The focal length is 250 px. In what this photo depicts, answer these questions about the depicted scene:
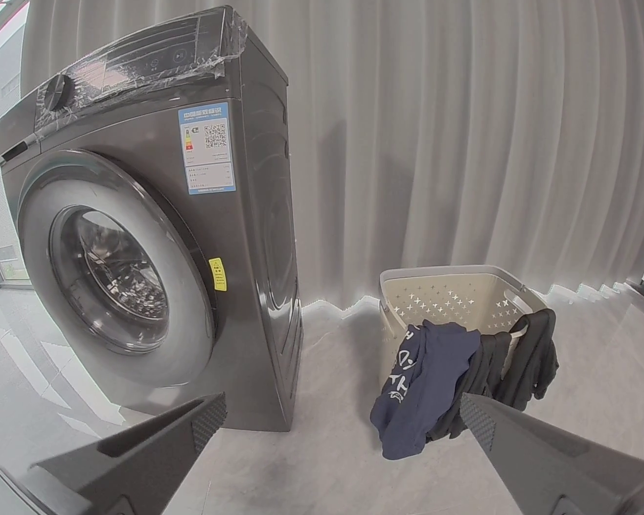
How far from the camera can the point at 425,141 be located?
758mm

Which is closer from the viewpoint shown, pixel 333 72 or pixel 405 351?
pixel 405 351

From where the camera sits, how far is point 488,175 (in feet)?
2.743

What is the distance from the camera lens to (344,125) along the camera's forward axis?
29.38 inches

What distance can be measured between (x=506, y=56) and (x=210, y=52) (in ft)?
3.220

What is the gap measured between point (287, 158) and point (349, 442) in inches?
29.14

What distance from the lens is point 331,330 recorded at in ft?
3.126

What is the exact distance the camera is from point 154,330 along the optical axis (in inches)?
18.22

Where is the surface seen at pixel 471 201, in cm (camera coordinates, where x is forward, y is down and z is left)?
(83.9, -21.2, -54.5)

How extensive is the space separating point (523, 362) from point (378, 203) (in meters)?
0.706

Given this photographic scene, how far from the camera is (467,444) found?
19.48 inches

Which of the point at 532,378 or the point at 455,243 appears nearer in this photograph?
the point at 532,378

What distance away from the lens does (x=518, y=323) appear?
44.2cm

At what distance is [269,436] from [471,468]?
20.33 inches

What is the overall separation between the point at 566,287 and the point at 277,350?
4.986 ft

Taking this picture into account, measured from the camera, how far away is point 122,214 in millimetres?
312

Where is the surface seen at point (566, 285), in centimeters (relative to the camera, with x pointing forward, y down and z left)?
(102.3, 13.8, -132.3)

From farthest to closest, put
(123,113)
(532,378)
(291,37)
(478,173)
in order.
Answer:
1. (478,173)
2. (291,37)
3. (532,378)
4. (123,113)

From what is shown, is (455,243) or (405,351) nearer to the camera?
(405,351)

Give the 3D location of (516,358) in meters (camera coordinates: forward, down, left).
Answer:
(0.439, 0.217, -0.419)

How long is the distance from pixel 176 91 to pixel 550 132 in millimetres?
1170

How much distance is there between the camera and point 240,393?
0.491 metres

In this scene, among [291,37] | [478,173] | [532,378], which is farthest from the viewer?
[478,173]
